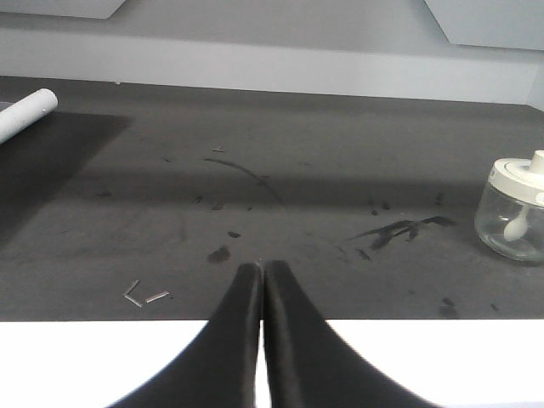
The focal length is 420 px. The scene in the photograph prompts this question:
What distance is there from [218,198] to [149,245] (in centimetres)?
10.4

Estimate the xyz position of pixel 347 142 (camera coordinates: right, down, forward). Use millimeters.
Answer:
(140, -70, 692)

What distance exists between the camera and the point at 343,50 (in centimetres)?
94.8

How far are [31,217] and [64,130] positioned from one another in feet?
0.862

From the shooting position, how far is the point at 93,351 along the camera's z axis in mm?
232

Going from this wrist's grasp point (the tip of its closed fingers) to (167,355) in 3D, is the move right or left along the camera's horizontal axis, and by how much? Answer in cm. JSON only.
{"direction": "left", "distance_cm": 5.3}

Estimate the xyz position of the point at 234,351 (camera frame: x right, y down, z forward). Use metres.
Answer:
(-0.005, 0.029, 0.073)

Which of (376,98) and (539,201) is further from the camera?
(376,98)

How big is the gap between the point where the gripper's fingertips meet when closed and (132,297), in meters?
0.187

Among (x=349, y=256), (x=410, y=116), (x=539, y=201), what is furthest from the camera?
(x=410, y=116)

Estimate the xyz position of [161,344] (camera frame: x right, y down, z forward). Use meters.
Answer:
(-0.057, 0.091, 0.240)

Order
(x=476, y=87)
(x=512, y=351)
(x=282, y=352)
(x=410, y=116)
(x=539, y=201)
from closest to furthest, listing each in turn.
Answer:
(x=282, y=352) → (x=512, y=351) → (x=539, y=201) → (x=410, y=116) → (x=476, y=87)

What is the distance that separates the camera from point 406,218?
1.321ft

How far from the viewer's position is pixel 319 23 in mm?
915

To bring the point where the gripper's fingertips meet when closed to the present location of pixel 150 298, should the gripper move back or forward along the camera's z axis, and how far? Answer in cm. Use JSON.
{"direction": "forward", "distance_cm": 16.0}

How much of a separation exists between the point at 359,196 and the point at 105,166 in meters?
0.324

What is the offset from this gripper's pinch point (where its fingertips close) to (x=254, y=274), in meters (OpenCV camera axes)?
(-0.002, -0.007, -0.014)

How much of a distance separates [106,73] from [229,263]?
2.488 feet

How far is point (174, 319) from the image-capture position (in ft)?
0.867

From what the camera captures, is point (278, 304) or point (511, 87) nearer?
point (278, 304)

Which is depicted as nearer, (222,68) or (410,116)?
(410,116)

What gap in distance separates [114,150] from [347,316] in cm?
43.6

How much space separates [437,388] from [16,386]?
0.234 m

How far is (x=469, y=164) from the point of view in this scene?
0.645 metres

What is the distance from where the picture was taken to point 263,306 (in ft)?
0.326

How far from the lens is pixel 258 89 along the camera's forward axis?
0.977m

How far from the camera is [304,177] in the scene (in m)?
0.490
